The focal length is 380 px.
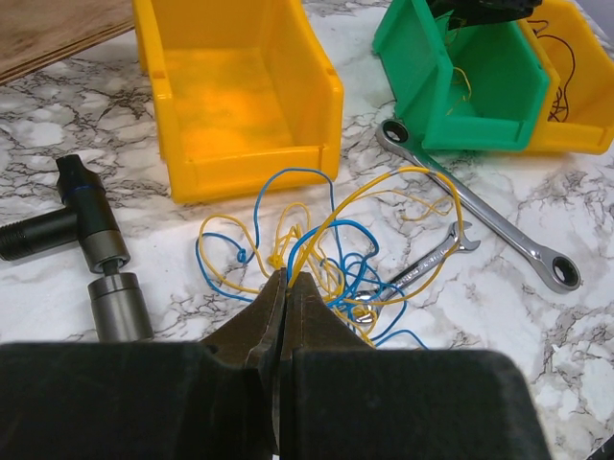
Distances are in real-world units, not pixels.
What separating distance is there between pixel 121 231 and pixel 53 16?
7.55 inches

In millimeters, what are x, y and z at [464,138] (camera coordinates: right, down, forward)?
(142, -88, 342)

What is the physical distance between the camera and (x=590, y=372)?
0.310m

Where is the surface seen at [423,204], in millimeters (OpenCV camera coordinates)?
(102, -27, 336)

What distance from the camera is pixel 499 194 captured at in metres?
0.372

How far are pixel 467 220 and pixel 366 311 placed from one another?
0.146 meters

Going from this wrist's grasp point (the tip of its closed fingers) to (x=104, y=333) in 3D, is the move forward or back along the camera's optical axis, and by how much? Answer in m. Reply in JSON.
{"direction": "forward", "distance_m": 0.049}

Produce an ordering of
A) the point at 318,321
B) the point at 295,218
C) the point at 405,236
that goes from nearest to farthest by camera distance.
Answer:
the point at 318,321 < the point at 295,218 < the point at 405,236

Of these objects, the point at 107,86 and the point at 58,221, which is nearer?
the point at 58,221

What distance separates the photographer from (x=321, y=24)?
40.8 cm

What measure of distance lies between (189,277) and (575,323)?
0.328m

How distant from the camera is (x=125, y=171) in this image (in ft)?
0.878

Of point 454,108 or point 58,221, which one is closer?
point 58,221

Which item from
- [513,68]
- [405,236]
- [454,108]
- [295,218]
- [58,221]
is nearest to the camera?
[58,221]

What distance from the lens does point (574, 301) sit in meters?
0.339

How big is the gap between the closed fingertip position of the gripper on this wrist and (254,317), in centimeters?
5.6

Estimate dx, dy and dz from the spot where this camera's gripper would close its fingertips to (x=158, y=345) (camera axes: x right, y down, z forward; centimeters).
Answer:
(-0.7, -0.9, -11.6)

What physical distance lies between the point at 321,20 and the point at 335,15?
0.022 metres

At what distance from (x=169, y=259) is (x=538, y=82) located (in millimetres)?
352

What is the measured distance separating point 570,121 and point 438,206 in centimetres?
23.4

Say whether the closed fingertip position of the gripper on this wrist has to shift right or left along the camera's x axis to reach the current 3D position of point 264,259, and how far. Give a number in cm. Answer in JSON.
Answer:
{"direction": "left", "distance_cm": 2.6}

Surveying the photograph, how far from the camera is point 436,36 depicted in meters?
0.317

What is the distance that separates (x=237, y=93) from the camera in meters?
0.327

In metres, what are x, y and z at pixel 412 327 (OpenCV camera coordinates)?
(0.076, 0.069, 0.280)

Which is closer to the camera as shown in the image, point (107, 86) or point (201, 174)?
point (201, 174)

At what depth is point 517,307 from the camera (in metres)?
0.317

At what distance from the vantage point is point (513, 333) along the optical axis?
0.305 meters
